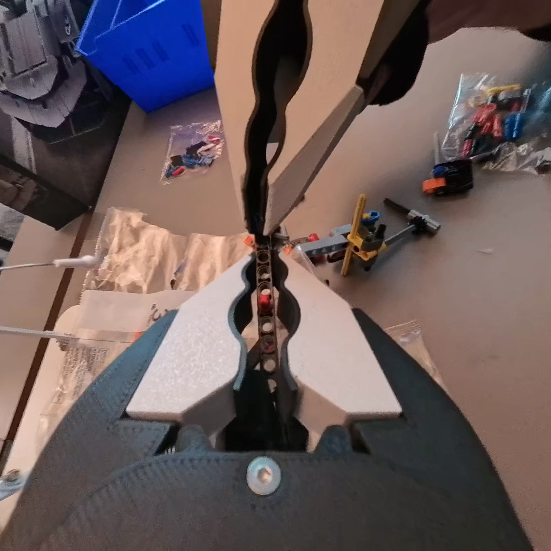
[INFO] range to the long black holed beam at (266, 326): 0.113 meters
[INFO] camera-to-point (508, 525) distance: 0.046 meters
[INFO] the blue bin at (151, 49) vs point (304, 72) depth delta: 0.233 meters
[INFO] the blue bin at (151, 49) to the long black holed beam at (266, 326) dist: 0.392 meters
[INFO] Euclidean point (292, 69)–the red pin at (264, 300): 0.103 meters
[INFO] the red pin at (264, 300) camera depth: 0.117 meters
